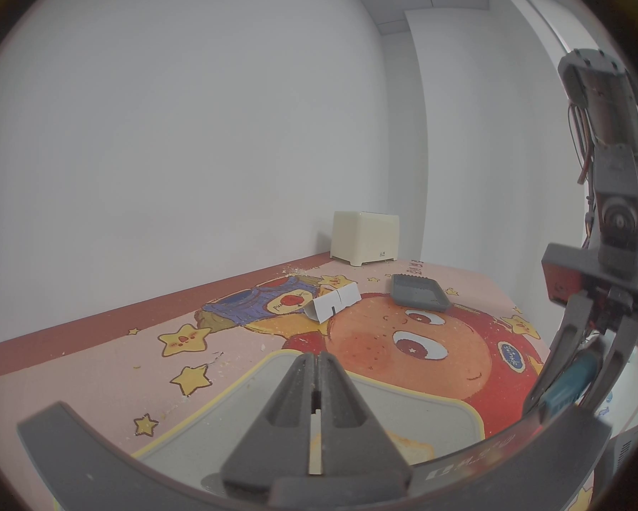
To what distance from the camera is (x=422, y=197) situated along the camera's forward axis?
1243 mm

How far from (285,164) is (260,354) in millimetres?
474

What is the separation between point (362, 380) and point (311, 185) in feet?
1.870

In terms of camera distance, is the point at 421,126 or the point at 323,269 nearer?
the point at 323,269

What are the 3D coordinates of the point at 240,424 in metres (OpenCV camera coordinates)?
(-0.053, 0.117, 0.092)

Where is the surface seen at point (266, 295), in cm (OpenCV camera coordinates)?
(-9.3, 7.1, 31.7)

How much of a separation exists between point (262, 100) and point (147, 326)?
528 millimetres

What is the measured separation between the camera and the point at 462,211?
1072 mm

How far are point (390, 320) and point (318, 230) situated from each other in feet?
1.533

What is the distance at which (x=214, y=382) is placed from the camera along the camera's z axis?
12.6cm

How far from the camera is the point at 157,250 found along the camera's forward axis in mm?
253

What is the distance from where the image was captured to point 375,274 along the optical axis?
47.3 cm

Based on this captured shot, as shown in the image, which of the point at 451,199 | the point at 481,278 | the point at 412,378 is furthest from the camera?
the point at 451,199

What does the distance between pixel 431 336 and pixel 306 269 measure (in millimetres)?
339

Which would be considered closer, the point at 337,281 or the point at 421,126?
the point at 337,281

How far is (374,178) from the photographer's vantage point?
1124mm

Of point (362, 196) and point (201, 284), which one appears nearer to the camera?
point (201, 284)

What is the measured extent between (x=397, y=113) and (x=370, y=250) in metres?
1.511

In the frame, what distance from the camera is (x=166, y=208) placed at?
0.255 metres

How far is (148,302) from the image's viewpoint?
0.768 ft

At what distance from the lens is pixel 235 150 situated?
349mm

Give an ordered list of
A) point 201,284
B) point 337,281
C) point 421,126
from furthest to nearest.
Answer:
point 421,126
point 337,281
point 201,284

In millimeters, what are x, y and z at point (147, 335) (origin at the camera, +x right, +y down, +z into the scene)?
(-211, 98, 163)
